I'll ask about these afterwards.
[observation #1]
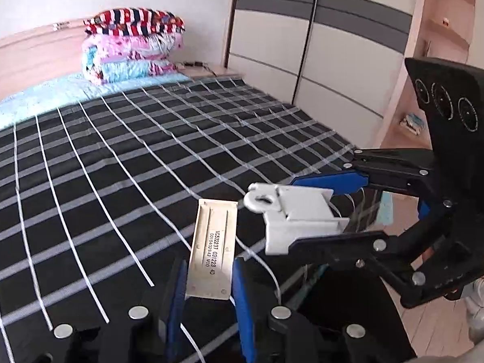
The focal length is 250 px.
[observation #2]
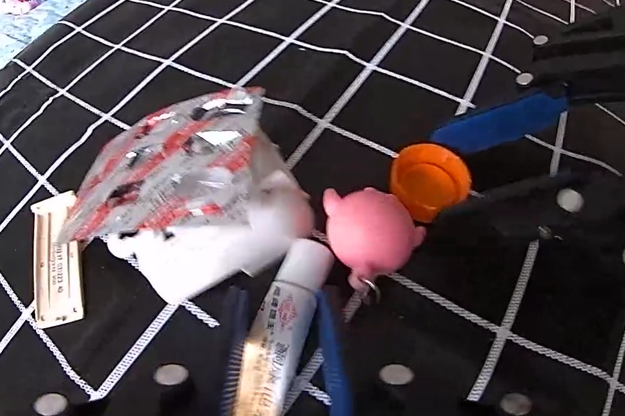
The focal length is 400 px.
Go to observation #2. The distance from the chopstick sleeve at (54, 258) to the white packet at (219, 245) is 8.1cm.
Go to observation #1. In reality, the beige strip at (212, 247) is 2.3cm wide.
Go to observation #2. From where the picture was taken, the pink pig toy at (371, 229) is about 11.8cm away.
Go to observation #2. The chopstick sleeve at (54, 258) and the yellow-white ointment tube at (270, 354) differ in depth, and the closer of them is the yellow-white ointment tube.
